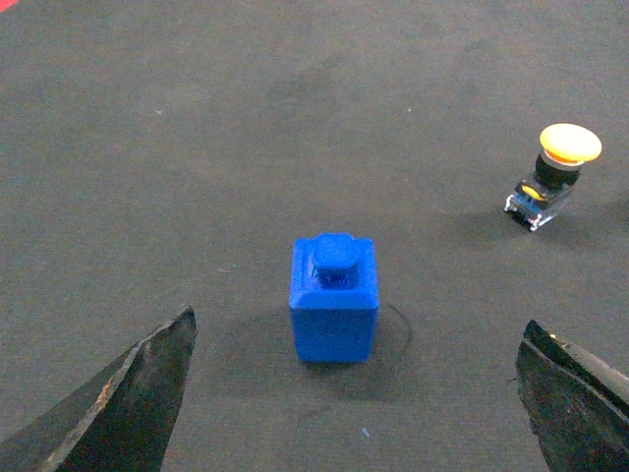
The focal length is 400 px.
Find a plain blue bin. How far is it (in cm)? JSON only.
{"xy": [332, 299], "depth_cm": 20.0}
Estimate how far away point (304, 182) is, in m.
0.367
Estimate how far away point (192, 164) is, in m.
0.386
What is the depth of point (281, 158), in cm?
39.1
